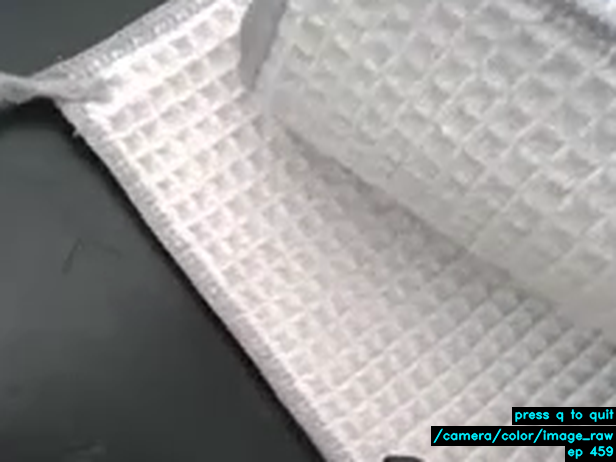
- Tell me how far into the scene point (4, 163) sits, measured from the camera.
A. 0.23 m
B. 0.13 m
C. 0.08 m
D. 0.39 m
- A
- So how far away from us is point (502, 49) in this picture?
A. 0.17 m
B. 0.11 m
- A
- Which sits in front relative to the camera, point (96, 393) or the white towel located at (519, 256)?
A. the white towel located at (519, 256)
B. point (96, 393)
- A
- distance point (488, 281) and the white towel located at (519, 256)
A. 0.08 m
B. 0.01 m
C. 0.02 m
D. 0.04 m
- A
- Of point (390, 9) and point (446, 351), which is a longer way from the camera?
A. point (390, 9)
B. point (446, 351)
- B
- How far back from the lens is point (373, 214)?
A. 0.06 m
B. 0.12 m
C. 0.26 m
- C
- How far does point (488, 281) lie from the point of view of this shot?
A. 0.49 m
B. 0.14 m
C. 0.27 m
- C
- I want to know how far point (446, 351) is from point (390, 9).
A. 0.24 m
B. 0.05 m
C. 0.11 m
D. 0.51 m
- C
